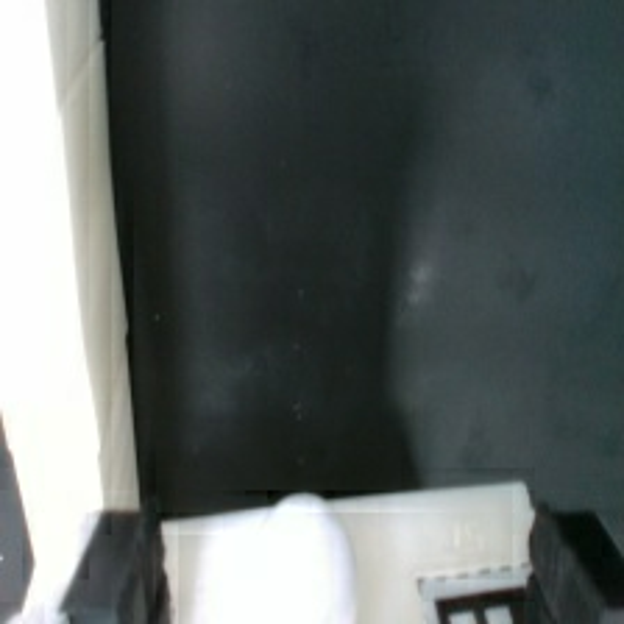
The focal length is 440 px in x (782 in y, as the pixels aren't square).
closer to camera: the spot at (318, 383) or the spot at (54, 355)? the spot at (54, 355)
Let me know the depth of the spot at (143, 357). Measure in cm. 14 centimetres
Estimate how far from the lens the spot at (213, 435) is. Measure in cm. 16 centimetres
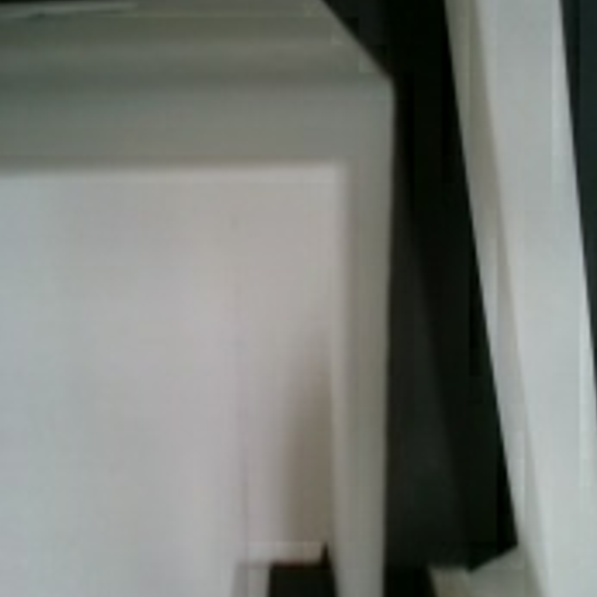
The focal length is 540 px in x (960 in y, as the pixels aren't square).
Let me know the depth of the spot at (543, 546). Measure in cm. 17 centimetres
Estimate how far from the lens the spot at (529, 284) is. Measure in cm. 15 centimetres
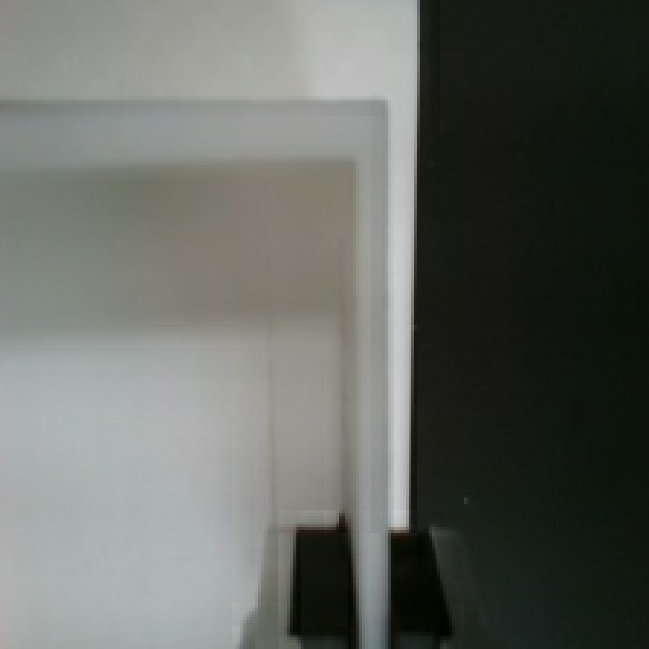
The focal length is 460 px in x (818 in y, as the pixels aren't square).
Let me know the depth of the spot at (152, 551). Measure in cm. 14 centimetres
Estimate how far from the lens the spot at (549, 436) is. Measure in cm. 19 centimetres
